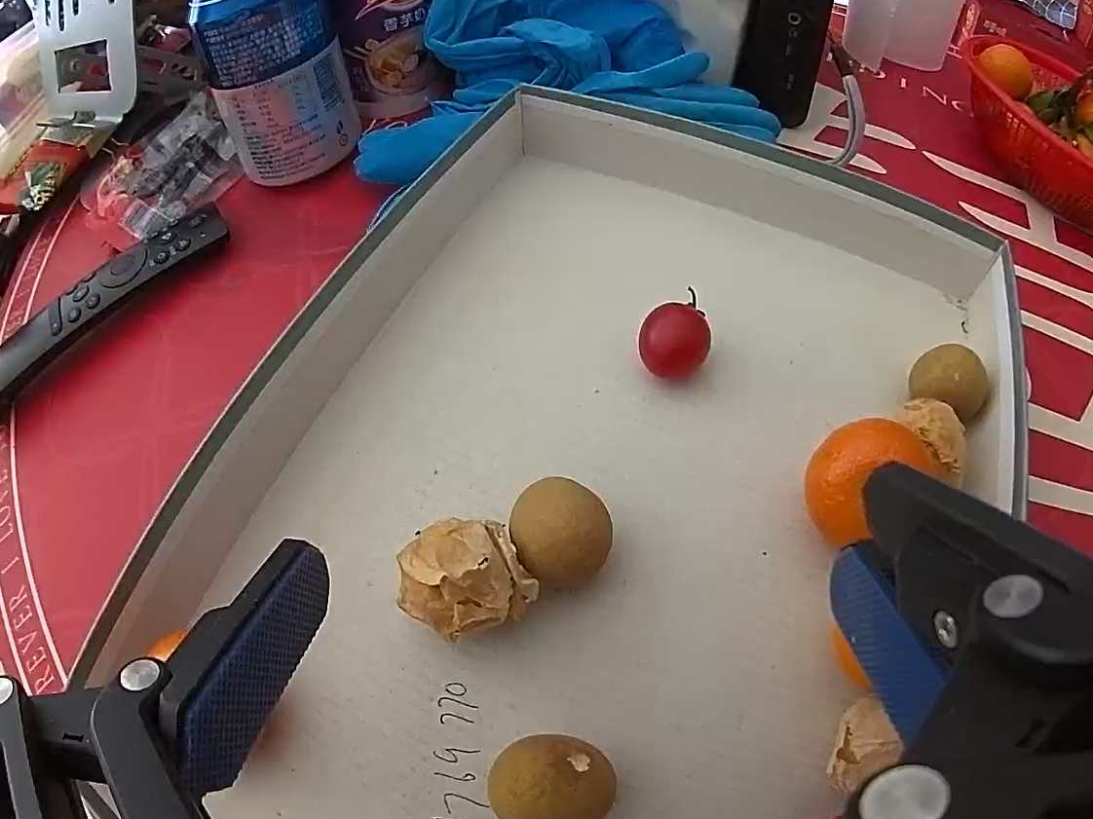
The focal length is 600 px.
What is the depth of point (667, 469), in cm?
16.4
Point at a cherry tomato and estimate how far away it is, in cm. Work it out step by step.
Location: (673, 341)
Edge pixels: (639, 357), (709, 324)
Span in pixels = sqrt((709 - 639)**2 + (357 - 324)**2) = 77 px
Actual span ~ 2.3 cm
Distance = focal length * actual span / span in pixels = 600 * 2.3 / 77 = 17.9 cm
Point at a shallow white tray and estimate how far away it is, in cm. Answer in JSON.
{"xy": [723, 213], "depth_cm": 22.4}
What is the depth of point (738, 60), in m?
0.248
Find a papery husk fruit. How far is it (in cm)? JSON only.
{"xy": [462, 579], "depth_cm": 12.1}
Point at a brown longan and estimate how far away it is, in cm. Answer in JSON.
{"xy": [551, 787], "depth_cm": 9.9}
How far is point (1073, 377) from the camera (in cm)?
18.3
